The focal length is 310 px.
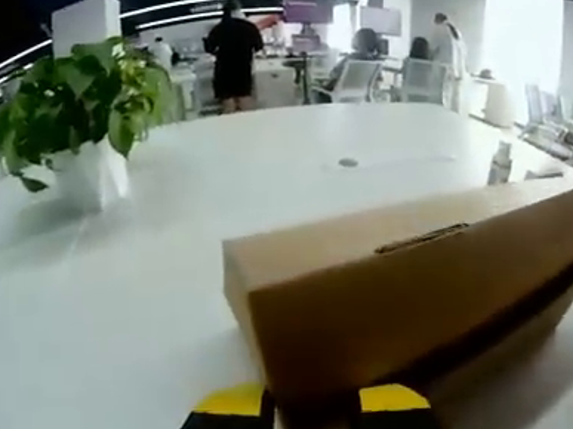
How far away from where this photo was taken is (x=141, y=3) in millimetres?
4589

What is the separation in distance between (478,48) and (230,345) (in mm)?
5961

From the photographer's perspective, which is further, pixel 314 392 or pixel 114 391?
pixel 114 391

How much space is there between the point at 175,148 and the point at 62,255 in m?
0.434

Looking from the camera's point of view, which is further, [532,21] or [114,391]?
[532,21]

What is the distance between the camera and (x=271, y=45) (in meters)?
5.162

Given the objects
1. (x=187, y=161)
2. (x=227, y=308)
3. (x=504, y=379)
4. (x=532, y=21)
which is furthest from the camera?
(x=532, y=21)

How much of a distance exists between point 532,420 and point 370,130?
743 mm

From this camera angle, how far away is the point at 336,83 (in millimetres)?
2469

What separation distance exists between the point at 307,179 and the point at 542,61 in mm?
5210

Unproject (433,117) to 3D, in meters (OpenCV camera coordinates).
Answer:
(0.496, -0.345, 0.960)

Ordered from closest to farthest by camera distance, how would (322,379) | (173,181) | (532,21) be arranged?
(322,379), (173,181), (532,21)

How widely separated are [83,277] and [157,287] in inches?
4.85

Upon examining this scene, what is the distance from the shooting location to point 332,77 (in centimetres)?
249.1

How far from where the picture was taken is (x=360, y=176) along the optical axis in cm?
53.3

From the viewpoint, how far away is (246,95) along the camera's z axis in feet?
8.817

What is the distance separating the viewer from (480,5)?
382.2 cm

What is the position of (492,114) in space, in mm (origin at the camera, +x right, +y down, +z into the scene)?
(3067, -1608, 3841)

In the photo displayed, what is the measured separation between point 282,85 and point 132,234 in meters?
2.847

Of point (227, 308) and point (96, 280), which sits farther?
point (96, 280)

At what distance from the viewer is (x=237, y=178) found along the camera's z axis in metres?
0.556

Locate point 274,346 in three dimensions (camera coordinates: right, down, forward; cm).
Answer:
(-0.4, 3.8, 8.4)

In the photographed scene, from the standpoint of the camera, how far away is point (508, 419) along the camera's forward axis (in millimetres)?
155
